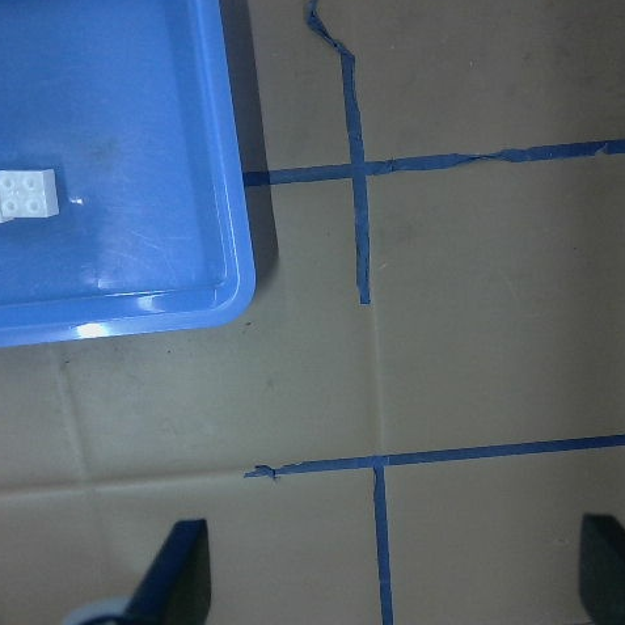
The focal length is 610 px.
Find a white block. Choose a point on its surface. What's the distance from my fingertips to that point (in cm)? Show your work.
Where the fingertips would meet: at (390, 530), depth ≈ 16.0 cm
White block: at (26, 191), depth ≈ 42.1 cm
Ahead = object depth - fingertip depth = 42.1 - 16.0 = 26.1 cm
Right of the fingertips ≈ -23.3 cm
Down from the fingertips ≈ -14.0 cm
Total distance = sqrt(ahead^2 + right^2 + down^2) = sqrt(26.1^2 + (-23.3)^2 + (-14.0)^2) = 37.7 cm
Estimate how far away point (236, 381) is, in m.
0.486
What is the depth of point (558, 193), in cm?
45.0
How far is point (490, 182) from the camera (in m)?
0.446
